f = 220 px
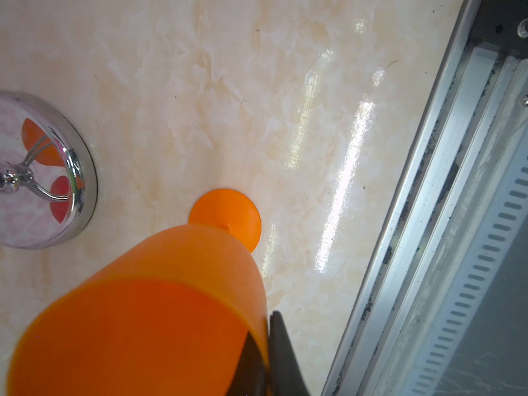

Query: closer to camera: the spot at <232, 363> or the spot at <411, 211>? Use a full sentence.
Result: Between the spot at <411, 211> and the spot at <232, 363>, the nearer to the camera turns out to be the spot at <232, 363>.
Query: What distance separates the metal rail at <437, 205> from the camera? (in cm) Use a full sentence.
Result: Along the camera's viewing axis, the metal rail at <437, 205> is 22.3 centimetres out.
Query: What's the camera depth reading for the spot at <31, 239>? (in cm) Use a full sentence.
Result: The range from the camera to the spot at <31, 239> is 23.2 centimetres.
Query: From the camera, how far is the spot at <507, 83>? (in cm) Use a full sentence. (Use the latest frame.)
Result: The range from the camera to the spot at <507, 83> is 19.5 centimetres.
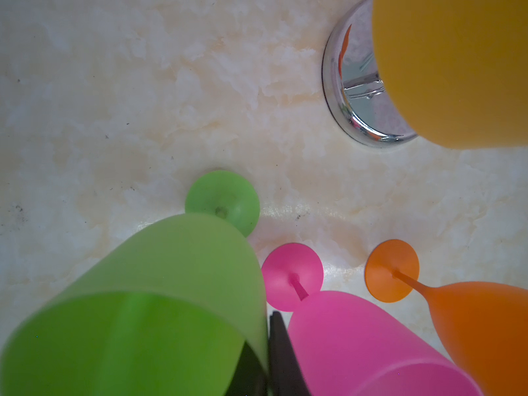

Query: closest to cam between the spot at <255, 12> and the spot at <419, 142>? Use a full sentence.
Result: Between the spot at <419, 142> and the spot at <255, 12>, the nearer to the camera turns out to be the spot at <255, 12>.
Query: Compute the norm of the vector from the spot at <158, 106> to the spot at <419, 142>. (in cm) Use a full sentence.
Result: As the crow flies, the spot at <158, 106> to the spot at <419, 142> is 29.4 centimetres.
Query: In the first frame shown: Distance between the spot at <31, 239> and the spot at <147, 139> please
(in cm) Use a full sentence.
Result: The distance separating the spot at <31, 239> and the spot at <147, 139> is roughly 15.9 centimetres.
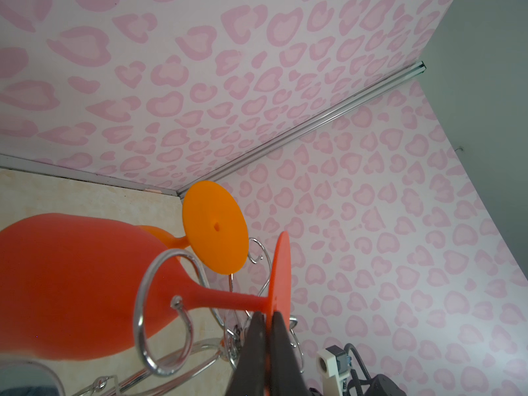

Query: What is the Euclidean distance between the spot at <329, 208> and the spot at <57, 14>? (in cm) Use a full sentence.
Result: From the spot at <329, 208> to the spot at <57, 14> it is 74.6 centimetres.
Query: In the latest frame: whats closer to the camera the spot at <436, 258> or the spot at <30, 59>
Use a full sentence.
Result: Comparing how far the spot at <436, 258> and the spot at <30, 59> are from the camera, the nearer is the spot at <30, 59>.
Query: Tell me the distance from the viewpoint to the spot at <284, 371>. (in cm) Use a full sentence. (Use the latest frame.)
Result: The camera's distance to the spot at <284, 371> comes out to 6.2 centimetres.
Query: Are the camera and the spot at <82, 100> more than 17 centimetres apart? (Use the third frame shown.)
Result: yes
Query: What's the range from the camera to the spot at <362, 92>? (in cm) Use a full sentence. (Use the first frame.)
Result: The spot at <362, 92> has a depth from the camera of 20.1 centimetres.
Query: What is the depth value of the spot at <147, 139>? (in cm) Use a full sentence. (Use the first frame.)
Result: Relative to the camera, the spot at <147, 139> sits at a depth of 21.9 centimetres.
